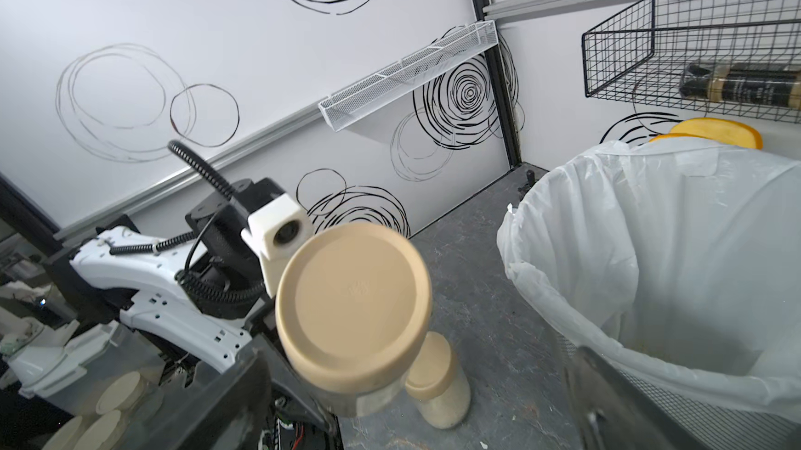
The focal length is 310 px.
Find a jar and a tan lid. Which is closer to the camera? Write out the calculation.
Jar: pixel (439, 390), depth ≈ 40.6 cm
Tan lid: pixel (353, 298), depth ≈ 16.2 cm
Depths: 16.2 < 40.6
Closer to the camera: tan lid
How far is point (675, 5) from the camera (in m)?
0.442
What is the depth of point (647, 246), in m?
0.381
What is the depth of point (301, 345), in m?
0.146
